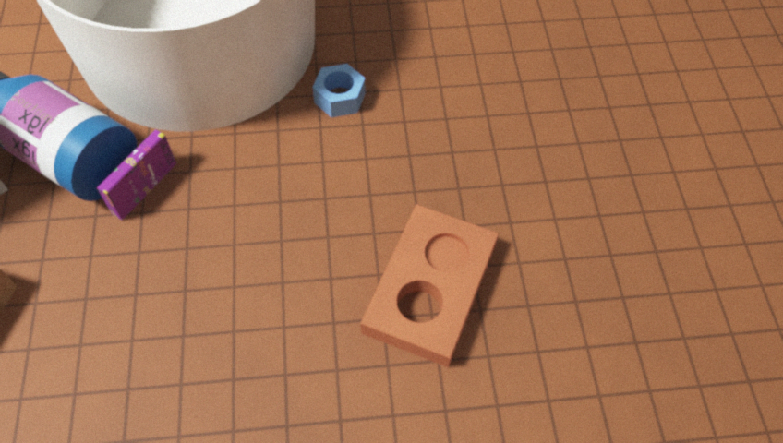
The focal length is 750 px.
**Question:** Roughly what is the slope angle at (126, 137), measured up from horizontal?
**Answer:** 90°.

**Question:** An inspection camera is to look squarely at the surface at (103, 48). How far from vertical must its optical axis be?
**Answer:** 87°.

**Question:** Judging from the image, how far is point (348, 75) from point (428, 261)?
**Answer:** 15.5 cm.

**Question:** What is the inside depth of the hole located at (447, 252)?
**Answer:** 0.4 cm.

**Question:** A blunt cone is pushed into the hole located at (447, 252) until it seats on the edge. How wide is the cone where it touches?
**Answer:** 2.7 cm.

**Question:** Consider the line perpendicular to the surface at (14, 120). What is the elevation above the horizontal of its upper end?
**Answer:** 55°.

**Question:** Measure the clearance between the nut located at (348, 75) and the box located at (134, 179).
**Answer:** 10.5 cm.

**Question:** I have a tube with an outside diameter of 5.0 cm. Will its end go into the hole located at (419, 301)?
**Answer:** No.

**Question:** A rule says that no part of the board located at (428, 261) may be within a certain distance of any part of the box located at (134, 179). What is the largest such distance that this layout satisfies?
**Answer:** 16.3 cm.

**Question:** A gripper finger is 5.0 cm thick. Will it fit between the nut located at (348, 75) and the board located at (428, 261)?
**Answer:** Yes.

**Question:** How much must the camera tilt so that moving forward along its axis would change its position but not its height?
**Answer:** 59°.

